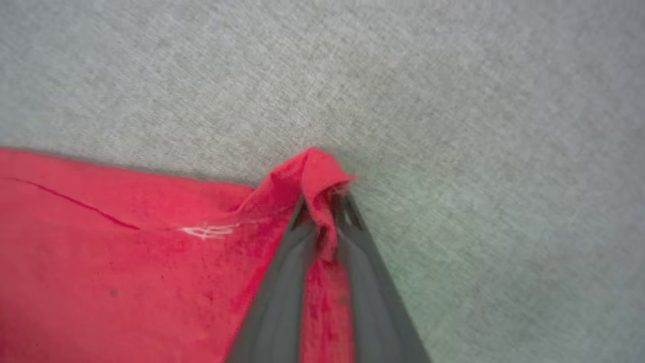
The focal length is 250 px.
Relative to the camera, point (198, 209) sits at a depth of 3.7 inches.
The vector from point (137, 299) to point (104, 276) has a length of 0.6 inches.
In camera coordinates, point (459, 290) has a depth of 4.0 inches.
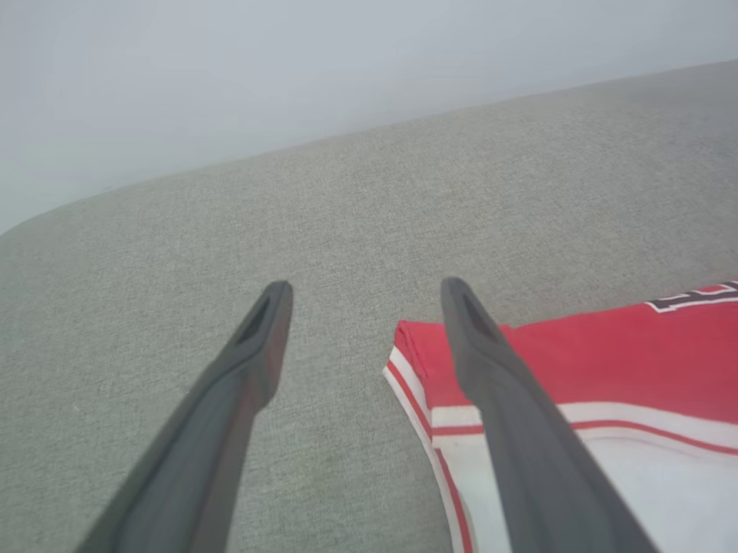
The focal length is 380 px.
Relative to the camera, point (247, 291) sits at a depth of 10.7 inches.
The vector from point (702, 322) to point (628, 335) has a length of 1.8 inches.
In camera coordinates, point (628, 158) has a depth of 12.2 inches.
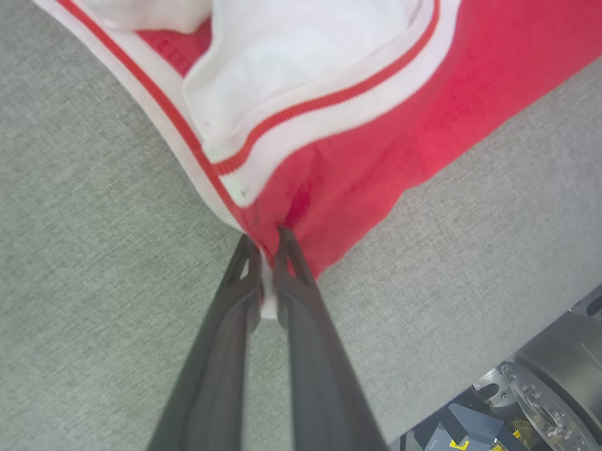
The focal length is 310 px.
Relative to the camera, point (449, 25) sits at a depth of 4.3 inches.
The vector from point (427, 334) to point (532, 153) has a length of 3.9 inches.
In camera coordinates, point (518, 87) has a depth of 5.1 inches.
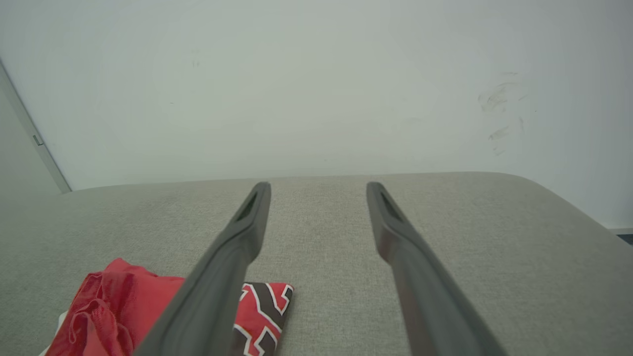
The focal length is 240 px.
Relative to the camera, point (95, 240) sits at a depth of 14.1 inches.
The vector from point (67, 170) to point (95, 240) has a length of 30.3 inches.
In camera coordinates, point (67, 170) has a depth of 33.8 inches.
